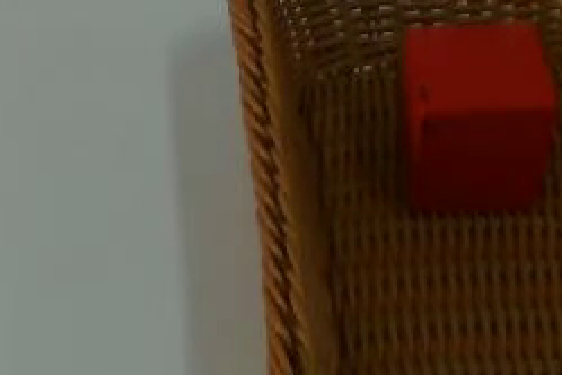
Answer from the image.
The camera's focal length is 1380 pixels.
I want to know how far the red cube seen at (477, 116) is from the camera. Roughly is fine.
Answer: 51 centimetres
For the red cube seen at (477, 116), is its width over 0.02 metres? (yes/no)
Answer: Yes
